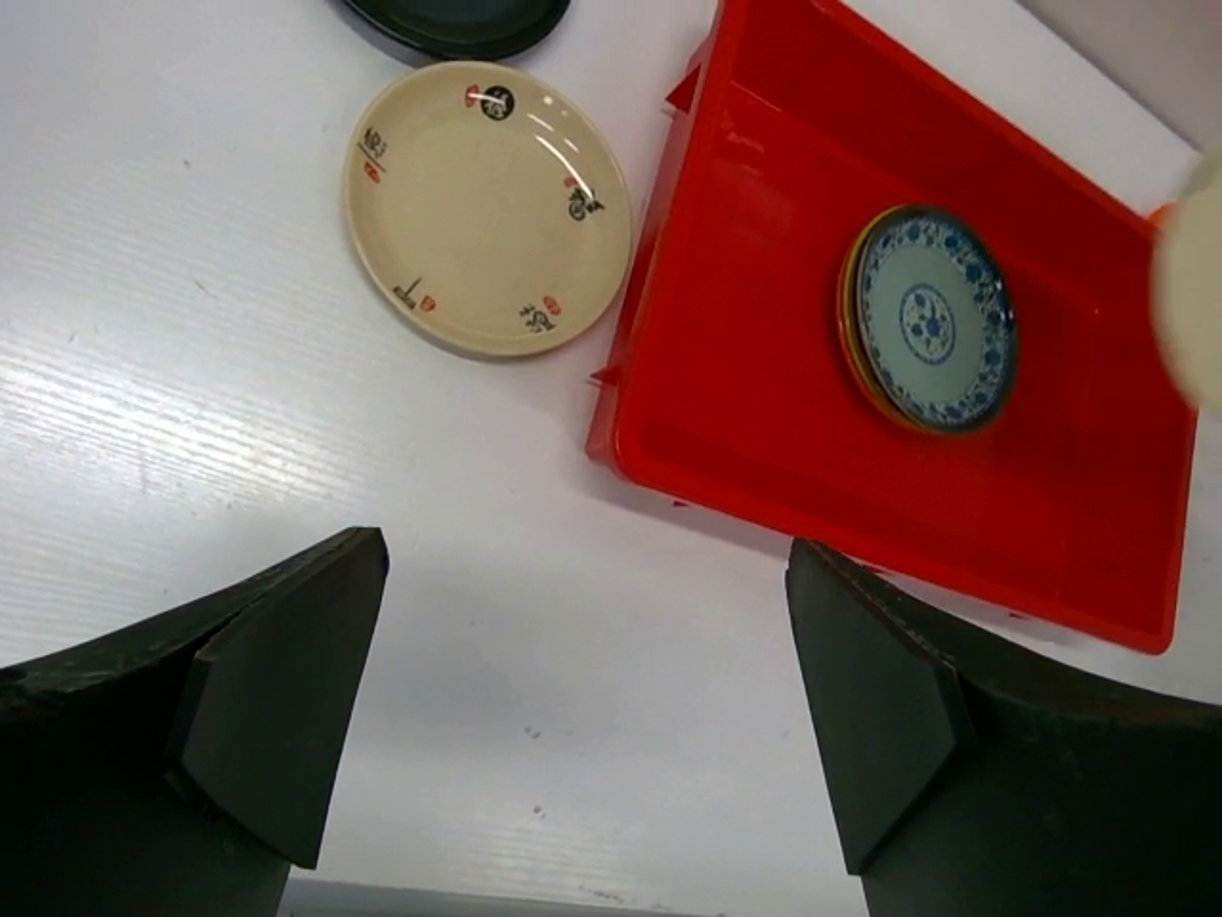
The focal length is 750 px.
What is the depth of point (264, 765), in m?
0.101
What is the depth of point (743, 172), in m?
0.461
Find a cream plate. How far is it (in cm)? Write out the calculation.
Position in the image: (485, 191)
Opposite edges: (378, 98), (597, 317)
Size in pixels = √((597 - 378)² + (317 - 98)²) = 310 px
Real size ≈ 14.9 cm
Depth = focal length · real size / size in pixels = 750 · 14.9 / 310 = 36.0 cm
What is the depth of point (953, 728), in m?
0.076
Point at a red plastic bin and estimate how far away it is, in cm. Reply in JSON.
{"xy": [812, 125], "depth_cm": 48.0}
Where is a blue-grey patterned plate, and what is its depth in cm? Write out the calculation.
Position in the image: (936, 316)
Opposite edges: (907, 206), (964, 432)
Size in pixels = √((964 - 907)² + (432 - 206)²) = 233 px
Real size ≈ 15.0 cm
Depth = focal length · real size / size in pixels = 750 · 15.0 / 233 = 48.3 cm
